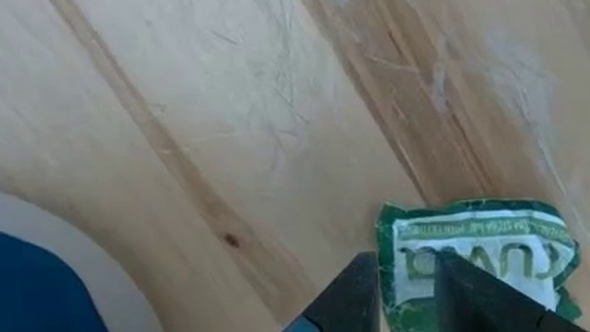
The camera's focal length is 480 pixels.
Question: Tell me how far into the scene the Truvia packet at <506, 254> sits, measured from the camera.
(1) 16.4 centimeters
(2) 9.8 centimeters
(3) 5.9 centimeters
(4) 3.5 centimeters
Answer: 2

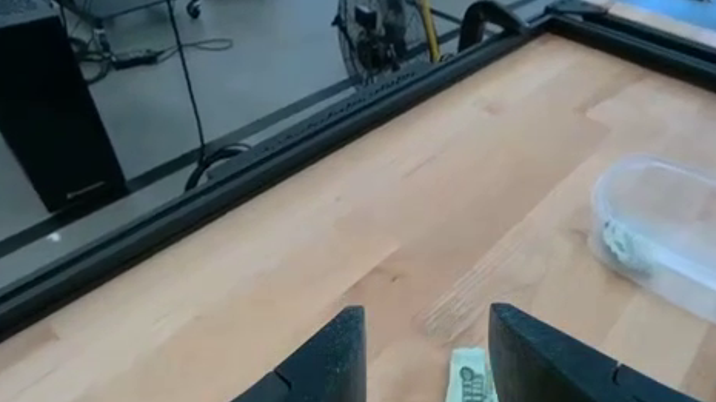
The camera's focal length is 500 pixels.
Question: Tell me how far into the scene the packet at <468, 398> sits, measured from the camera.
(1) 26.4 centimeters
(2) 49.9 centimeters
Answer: 1

